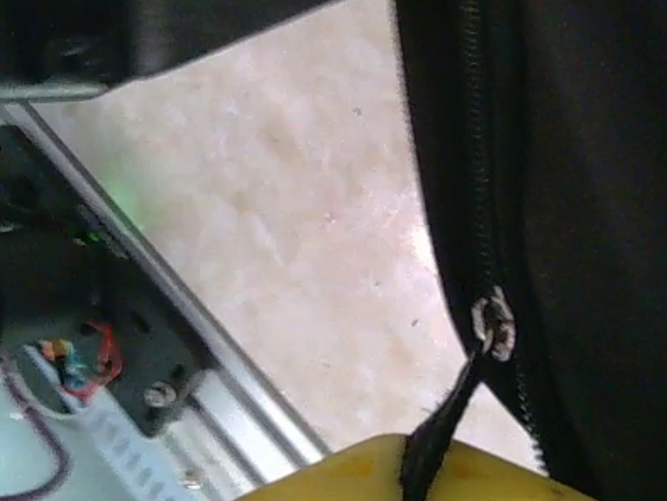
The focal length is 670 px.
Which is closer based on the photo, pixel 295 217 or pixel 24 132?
pixel 295 217

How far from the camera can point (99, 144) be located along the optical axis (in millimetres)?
380

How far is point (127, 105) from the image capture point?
36.2 cm

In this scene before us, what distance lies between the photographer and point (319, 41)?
29.0cm

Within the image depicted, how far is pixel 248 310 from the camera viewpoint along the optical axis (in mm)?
339

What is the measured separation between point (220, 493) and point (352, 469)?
0.315 metres

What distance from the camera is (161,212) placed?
0.361 metres

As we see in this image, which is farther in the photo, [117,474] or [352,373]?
[117,474]

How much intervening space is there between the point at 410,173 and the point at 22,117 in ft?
0.855

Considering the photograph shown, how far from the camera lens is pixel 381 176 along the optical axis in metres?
0.283

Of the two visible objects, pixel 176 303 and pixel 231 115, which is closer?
pixel 231 115

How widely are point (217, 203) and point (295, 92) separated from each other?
0.073 meters

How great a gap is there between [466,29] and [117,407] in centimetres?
35.3

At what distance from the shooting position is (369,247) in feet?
0.960

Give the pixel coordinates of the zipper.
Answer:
[478,144]

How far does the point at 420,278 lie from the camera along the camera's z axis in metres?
0.281

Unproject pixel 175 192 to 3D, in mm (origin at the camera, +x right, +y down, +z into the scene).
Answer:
(-81, -31, 354)

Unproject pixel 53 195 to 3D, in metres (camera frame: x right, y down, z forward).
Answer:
(-0.157, -0.032, 0.395)
